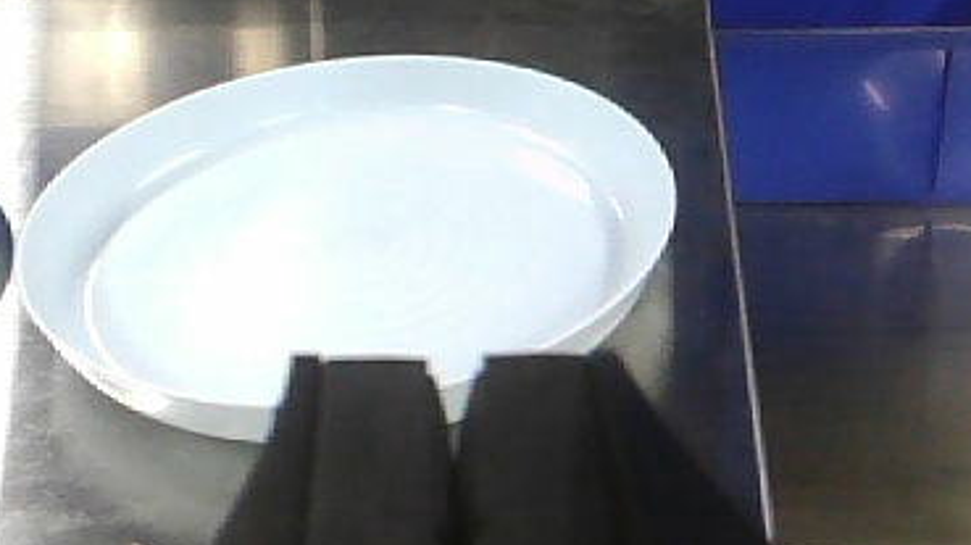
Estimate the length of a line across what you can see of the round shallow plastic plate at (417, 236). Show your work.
Physical size ≈ 17.6 cm
Endpoints: (22, 279), (671, 209)
Size in the image = √((671 − 22)² + (279 − 209)²) = 653 px
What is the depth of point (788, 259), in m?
1.08
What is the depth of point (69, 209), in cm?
38.4
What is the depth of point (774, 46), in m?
1.06
